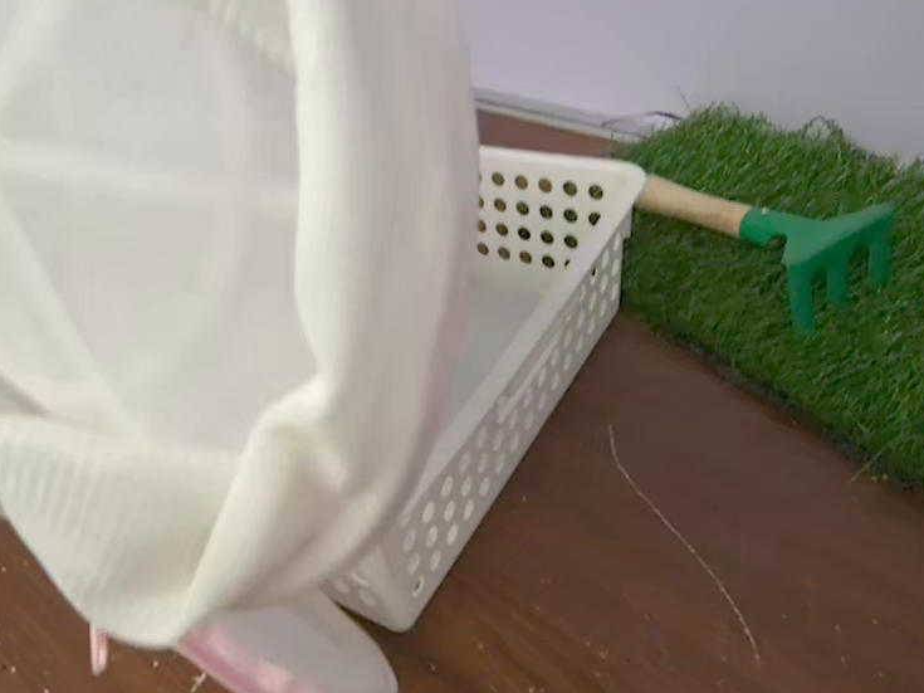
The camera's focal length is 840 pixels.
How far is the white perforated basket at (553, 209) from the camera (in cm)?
42.2
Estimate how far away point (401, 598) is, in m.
0.36
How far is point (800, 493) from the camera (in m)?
0.39
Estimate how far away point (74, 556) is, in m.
0.15
